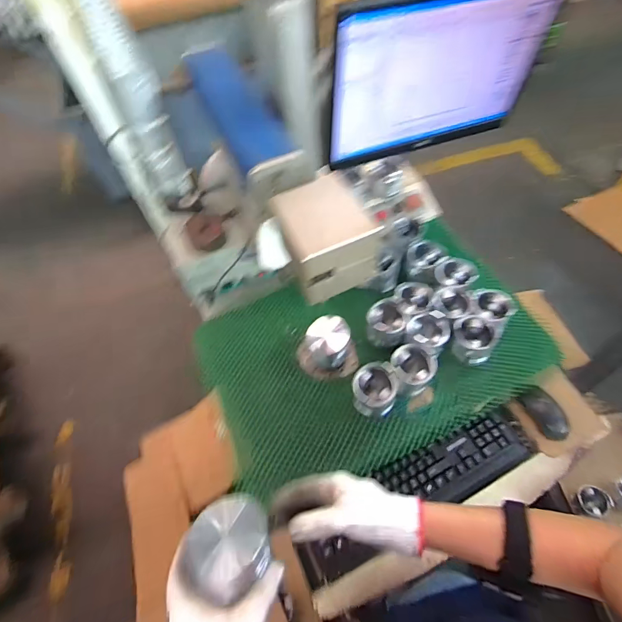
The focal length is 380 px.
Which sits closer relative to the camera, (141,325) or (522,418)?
(522,418)

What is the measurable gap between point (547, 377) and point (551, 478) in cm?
18.8

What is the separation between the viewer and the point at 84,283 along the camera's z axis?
6.557 ft

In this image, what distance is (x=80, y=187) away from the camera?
1.990 m

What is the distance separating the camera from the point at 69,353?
6.360ft

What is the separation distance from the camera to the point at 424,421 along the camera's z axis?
75.7 centimetres

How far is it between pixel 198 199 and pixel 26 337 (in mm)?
1514

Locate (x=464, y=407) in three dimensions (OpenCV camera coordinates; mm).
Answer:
(300, 183, 782)

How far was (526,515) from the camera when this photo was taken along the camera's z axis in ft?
1.371

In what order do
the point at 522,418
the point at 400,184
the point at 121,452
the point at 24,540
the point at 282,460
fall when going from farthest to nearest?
the point at 121,452 > the point at 24,540 > the point at 400,184 > the point at 522,418 > the point at 282,460

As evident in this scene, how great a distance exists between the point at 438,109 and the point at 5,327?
2.053 meters

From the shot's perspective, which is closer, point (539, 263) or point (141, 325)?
point (539, 263)

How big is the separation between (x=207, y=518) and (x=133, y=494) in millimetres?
1240

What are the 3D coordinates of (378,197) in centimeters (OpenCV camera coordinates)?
(18.1, -30.8, 100.5)

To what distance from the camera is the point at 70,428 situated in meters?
1.631

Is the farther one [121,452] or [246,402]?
[121,452]

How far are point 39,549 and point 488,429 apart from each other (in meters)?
1.481

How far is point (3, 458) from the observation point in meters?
1.370

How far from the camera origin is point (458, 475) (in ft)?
2.543

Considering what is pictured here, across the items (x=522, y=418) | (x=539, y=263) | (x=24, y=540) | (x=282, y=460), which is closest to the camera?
(x=282, y=460)

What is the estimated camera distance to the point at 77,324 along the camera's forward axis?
6.471 feet

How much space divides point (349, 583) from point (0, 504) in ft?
3.615

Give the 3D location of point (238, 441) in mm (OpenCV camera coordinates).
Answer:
(-138, 244, 759)
